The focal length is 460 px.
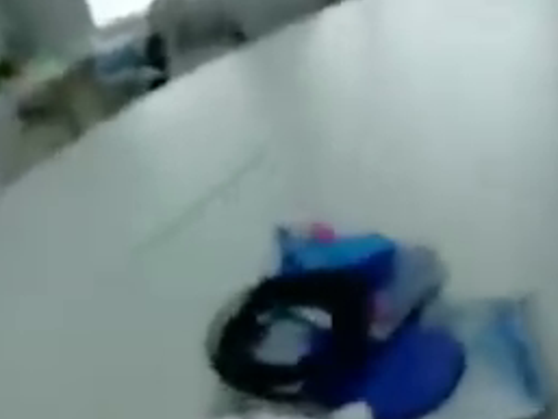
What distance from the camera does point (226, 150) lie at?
0.68m

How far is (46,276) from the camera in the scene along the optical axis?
52.3 cm

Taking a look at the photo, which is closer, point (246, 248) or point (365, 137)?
point (246, 248)

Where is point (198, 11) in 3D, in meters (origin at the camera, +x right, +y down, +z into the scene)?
(-0.454, -1.086, 2.349)

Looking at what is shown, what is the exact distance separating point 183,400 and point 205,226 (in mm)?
232

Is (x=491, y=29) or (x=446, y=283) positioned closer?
(x=446, y=283)

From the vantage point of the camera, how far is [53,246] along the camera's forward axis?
58.5 centimetres

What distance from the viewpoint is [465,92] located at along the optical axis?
65.6cm

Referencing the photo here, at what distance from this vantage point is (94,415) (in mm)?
317

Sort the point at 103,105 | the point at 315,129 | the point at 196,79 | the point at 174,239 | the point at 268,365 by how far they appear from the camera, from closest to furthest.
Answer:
1. the point at 268,365
2. the point at 174,239
3. the point at 315,129
4. the point at 196,79
5. the point at 103,105

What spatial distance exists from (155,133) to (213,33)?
174.8 centimetres

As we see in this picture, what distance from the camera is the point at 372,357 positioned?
285mm

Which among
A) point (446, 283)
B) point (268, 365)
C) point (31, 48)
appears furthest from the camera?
point (31, 48)

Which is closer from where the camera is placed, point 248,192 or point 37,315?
point 37,315

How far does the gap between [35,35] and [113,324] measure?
560.6 cm

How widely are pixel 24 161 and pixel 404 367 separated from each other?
10.217ft

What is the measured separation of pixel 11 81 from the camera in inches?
117.47

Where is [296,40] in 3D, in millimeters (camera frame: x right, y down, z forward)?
(44, -495, 1284)

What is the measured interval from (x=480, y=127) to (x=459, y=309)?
0.33m

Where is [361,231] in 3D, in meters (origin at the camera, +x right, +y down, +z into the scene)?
(0.077, 0.020, 0.427)

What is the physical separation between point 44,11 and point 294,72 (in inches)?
191.64

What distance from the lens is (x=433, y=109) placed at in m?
0.63

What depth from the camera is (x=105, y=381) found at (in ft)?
1.14
